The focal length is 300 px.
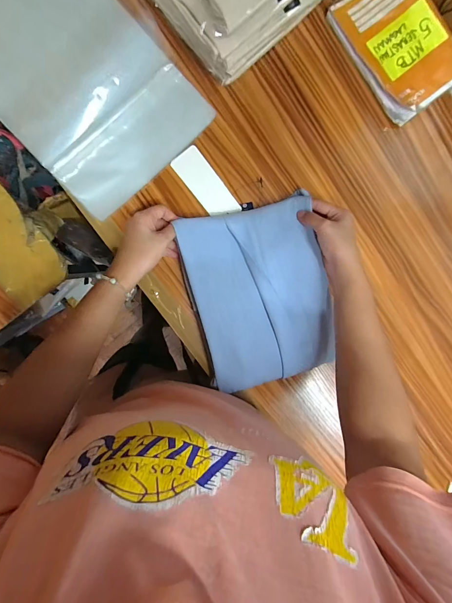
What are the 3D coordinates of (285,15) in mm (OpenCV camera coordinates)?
(78, -374, 377)

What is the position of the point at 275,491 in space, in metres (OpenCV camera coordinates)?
(0.035, 0.132, 0.218)

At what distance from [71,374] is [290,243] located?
32.9cm

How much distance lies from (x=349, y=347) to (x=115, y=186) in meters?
0.398

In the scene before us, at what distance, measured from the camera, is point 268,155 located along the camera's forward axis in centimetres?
45.7

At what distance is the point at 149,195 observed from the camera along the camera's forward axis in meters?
0.441

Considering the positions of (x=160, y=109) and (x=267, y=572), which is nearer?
(x=267, y=572)

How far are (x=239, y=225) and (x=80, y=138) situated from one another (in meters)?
0.254

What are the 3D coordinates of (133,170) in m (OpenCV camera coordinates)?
(-0.140, -0.200, 0.451)

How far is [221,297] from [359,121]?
14.07 inches

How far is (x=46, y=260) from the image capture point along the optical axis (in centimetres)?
43.1

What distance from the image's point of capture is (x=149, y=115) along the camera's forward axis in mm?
436

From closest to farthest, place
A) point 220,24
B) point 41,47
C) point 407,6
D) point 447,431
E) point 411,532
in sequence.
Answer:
point 411,532 < point 220,24 < point 41,47 < point 407,6 < point 447,431

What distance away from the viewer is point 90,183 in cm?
43.3

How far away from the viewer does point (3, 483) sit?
238 mm

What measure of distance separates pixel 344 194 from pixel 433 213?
6.34 inches

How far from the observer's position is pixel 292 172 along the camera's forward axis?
18.29 inches

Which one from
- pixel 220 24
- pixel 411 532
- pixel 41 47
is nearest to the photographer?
pixel 411 532

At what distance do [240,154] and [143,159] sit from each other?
14.8cm

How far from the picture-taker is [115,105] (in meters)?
0.421

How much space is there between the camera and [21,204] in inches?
17.42

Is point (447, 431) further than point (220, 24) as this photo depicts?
Yes

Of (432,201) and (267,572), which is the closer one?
(267,572)
